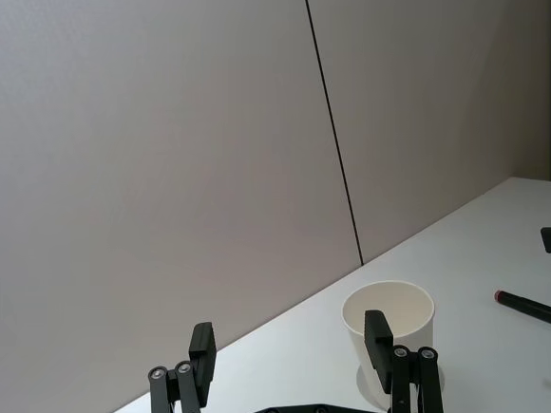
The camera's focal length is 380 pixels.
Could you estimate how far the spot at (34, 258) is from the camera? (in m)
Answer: ~0.401 meters
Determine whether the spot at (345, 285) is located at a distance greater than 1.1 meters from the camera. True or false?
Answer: false
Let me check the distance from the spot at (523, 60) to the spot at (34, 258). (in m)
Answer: ~0.891 meters
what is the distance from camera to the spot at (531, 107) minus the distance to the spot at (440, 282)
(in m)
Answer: ~0.235 meters
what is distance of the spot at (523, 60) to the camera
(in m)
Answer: ~0.732 meters
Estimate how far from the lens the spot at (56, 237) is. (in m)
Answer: ~0.407 meters
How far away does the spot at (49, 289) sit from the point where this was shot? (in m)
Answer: ~0.414 meters
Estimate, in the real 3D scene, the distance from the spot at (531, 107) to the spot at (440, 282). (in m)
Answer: ~0.494 meters
